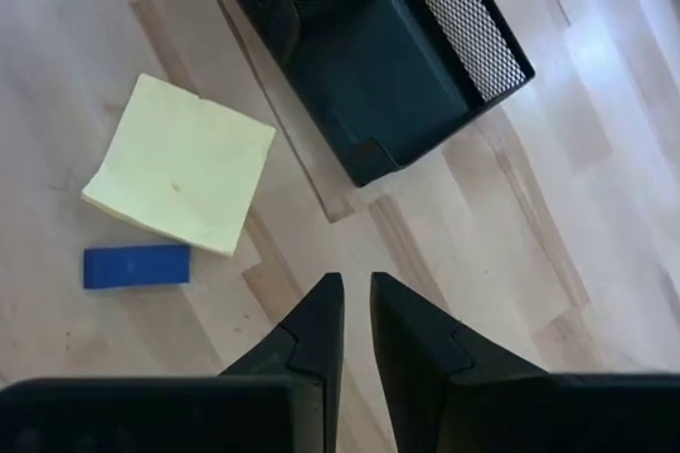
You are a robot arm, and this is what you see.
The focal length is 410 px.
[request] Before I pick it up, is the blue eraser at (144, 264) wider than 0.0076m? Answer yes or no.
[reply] Yes.
